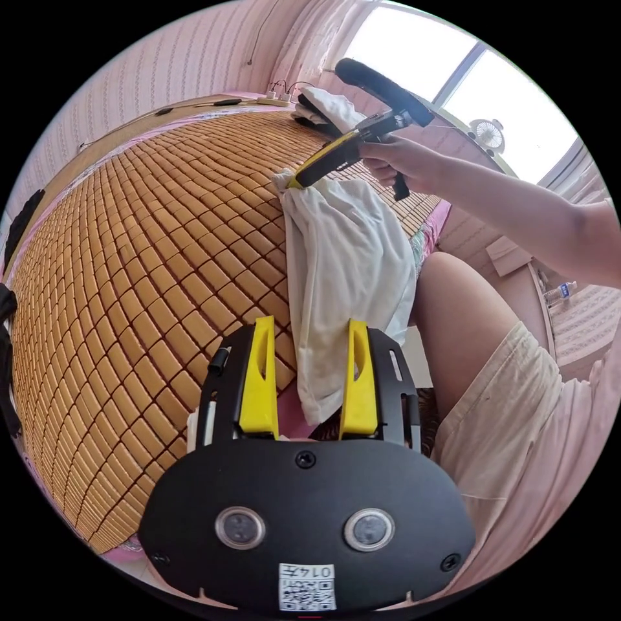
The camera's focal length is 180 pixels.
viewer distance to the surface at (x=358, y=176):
340 millimeters.
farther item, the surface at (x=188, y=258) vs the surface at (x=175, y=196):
The surface at (x=175, y=196).
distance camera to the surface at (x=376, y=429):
61 millimeters.
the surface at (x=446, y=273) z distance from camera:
275 millimeters.
